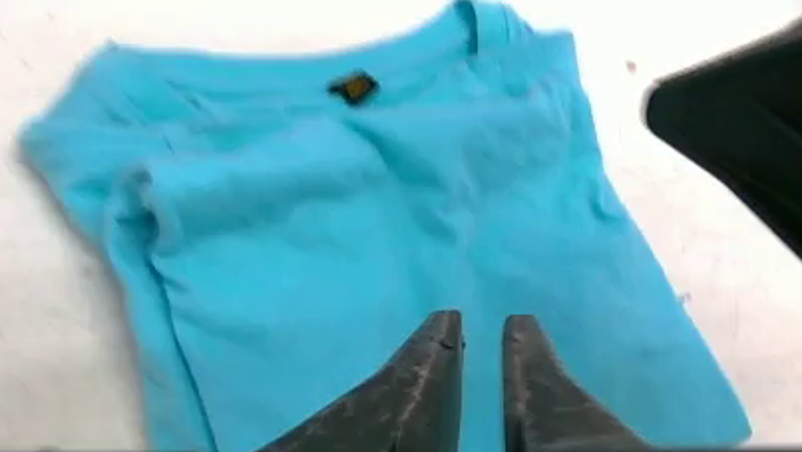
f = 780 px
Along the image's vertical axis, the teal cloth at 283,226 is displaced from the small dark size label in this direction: down.
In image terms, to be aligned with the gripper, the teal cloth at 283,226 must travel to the right.
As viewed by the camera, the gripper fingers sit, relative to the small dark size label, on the right.
